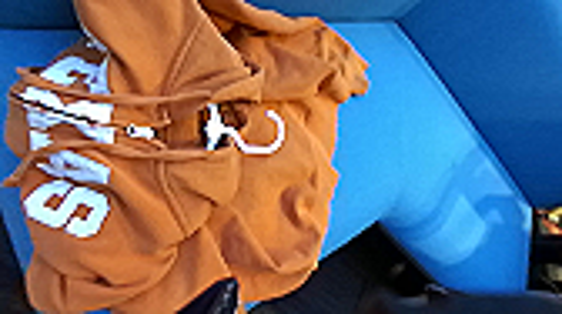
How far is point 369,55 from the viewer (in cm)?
79.4

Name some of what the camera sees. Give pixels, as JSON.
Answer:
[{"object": "crumpled bright orange soft shirt", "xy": [192, 168]}, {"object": "bright blue upholstered sofa", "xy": [436, 125]}]
